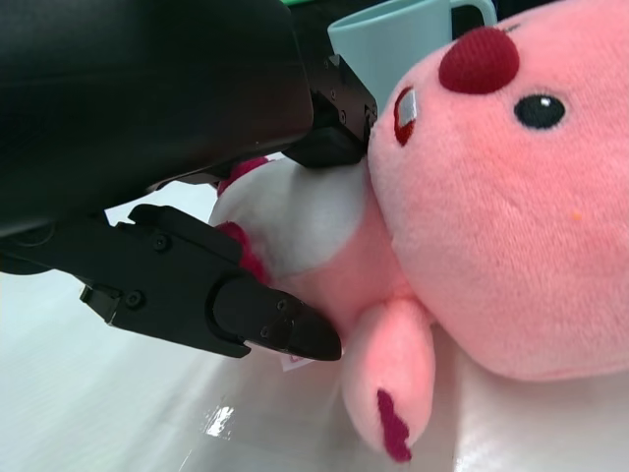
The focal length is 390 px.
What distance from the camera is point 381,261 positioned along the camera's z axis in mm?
116

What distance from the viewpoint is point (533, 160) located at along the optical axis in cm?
8.4

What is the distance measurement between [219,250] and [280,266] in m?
0.023

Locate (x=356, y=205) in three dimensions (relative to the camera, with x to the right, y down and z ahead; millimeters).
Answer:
(11, -9, 115)

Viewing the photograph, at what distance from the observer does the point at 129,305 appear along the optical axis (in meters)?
0.082

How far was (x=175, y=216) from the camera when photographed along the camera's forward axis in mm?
94

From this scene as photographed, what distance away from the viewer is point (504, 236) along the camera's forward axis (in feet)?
0.282

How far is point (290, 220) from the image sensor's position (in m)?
0.120

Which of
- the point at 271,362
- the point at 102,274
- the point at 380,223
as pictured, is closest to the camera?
the point at 102,274

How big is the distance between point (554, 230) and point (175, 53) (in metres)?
0.081

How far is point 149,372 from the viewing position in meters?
0.175

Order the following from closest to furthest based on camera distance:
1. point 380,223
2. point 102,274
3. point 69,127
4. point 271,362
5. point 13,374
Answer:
1. point 69,127
2. point 102,274
3. point 380,223
4. point 271,362
5. point 13,374

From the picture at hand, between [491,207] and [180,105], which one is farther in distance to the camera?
[491,207]

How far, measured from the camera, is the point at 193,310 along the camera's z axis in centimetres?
9.2

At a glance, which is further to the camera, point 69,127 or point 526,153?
point 526,153

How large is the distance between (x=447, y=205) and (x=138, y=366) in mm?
161

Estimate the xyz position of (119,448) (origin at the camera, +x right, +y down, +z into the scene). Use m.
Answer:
(-0.076, 0.081, 0.146)

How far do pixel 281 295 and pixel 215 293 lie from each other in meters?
0.020

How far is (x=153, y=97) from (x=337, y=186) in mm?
67

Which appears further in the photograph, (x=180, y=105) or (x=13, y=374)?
(x=13, y=374)

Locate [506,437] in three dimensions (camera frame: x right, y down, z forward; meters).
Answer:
(0.055, 0.059, 0.114)

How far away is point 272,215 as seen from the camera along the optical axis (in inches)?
4.85

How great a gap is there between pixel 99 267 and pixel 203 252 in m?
0.024
